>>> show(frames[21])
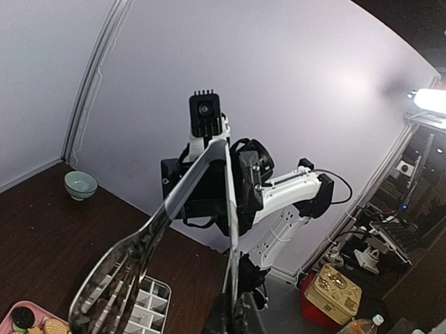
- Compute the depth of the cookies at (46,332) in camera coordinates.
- 33.8 cm.
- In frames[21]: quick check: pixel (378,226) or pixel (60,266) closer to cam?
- Pixel (60,266).
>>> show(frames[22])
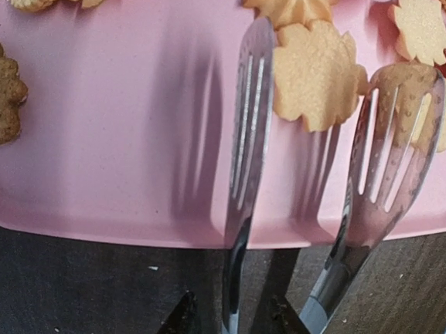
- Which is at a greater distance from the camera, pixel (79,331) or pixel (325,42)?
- Pixel (79,331).
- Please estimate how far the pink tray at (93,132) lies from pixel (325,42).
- 10.1 cm.
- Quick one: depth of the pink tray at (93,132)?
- 9.9 cm.
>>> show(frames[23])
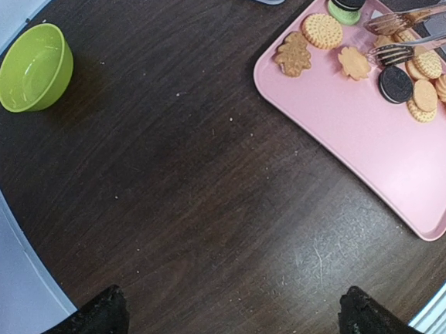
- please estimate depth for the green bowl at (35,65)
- 26.9 cm.
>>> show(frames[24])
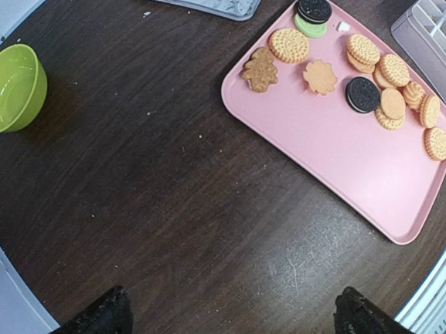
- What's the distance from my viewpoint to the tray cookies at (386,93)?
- 27.0 cm.
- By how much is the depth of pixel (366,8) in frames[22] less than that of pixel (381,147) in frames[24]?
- 18.5 cm.
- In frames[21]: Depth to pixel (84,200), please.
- 74.8 cm.
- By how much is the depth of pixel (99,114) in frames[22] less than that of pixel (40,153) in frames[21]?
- 63.9 cm.
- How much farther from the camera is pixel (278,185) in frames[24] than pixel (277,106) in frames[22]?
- 17.9 cm.
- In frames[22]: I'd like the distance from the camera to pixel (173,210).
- 10.9 cm.
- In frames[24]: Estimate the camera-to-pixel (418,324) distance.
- 25.9 cm.
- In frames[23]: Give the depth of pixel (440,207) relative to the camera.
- 24.6 cm.
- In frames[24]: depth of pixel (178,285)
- 25.9 cm.
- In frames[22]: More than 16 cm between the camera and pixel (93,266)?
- No.
